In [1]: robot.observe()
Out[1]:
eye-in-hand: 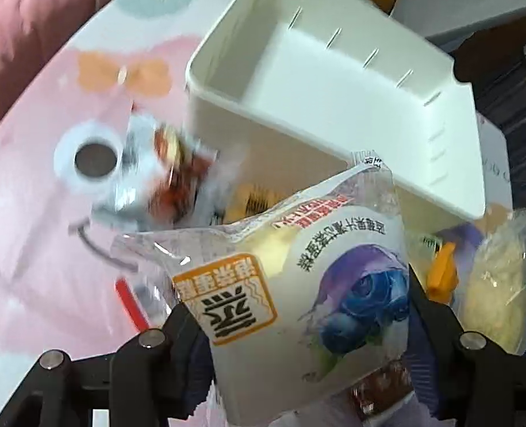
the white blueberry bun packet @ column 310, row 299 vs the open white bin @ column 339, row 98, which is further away the open white bin
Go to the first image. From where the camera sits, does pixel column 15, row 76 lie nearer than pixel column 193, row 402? nope
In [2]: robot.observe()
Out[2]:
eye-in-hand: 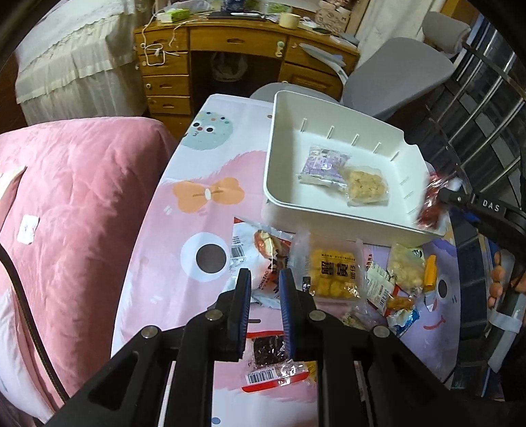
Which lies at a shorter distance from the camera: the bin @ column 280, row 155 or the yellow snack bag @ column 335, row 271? the yellow snack bag
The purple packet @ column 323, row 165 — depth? 32.0 centimetres
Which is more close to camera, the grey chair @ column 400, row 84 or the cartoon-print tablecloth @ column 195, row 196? the cartoon-print tablecloth
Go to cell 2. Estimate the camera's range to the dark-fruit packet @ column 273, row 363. 20.9 centimetres
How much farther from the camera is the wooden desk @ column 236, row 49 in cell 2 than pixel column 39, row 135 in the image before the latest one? 52.6 centimetres
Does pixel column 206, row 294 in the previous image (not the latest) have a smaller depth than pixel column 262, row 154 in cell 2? yep
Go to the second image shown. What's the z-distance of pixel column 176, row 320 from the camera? 22.9 centimetres
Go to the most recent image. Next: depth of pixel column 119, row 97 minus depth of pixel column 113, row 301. 50.9 centimetres
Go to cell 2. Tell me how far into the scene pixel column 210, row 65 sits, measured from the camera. 113.8 centimetres
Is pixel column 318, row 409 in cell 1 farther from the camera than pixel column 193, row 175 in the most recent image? nope
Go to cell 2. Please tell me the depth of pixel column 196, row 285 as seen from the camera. 25.5 centimetres
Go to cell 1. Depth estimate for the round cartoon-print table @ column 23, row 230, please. 25.4 centimetres
